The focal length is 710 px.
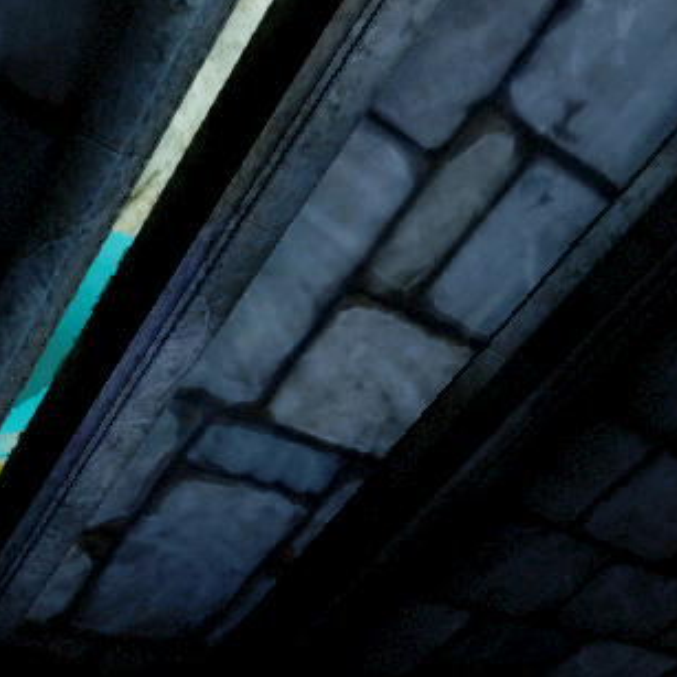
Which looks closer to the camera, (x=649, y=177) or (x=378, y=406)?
(x=649, y=177)

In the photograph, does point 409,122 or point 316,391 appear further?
point 316,391

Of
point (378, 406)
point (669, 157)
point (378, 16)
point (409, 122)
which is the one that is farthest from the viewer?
point (378, 406)

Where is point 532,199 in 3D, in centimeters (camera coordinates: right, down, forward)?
(42, -29, 148)

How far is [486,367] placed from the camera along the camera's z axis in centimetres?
172

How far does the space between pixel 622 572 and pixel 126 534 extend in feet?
5.60

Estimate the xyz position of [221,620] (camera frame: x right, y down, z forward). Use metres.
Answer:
(-0.34, 0.87, 2.19)

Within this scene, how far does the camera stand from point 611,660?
2.85 m

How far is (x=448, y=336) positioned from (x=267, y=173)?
0.57m

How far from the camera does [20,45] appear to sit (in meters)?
1.22

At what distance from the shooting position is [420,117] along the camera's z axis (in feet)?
4.43

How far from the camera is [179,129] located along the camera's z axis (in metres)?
28.6

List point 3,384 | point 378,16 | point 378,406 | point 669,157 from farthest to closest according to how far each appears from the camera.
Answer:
point 378,406 > point 3,384 > point 669,157 > point 378,16

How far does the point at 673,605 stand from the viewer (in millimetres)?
2660

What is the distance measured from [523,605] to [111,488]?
1.51 metres

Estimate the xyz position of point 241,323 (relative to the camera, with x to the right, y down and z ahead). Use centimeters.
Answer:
(-20, -3, 157)

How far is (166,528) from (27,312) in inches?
28.3

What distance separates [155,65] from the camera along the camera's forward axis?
1.24 metres

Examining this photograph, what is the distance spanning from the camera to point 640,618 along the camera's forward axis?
2675 mm

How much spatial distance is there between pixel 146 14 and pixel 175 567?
142cm

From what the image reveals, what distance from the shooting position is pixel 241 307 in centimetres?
155

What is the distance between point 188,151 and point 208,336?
0.60m

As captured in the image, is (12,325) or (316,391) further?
(316,391)
